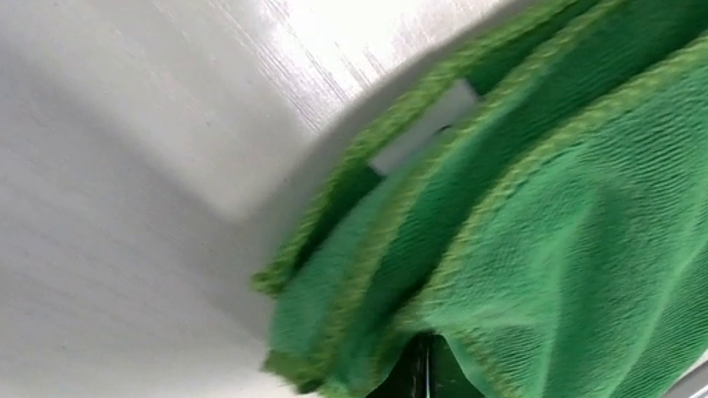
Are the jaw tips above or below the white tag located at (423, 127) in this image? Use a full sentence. The jaw tips appear below the white tag located at (423, 127) in the image.
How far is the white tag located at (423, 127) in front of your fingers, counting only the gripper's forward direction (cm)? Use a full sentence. The approach-axis offset between the TCP and the white tag located at (423, 127) is 1.5 cm.
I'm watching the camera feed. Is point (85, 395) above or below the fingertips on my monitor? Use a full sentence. In the frame, point (85, 395) is below the fingertips.
